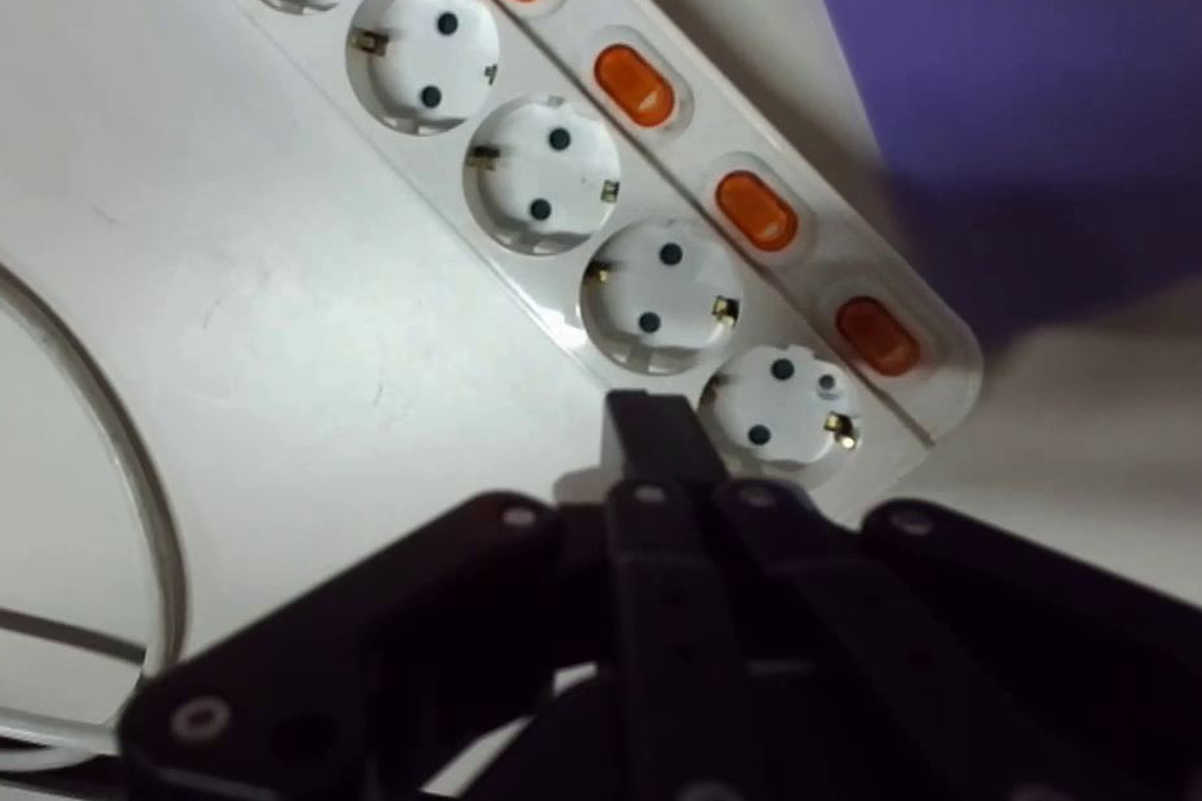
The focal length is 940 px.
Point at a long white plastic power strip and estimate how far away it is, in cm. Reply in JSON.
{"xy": [697, 267], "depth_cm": 23.7}
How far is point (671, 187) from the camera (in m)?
0.23
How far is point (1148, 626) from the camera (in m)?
0.10
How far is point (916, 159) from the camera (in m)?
0.25
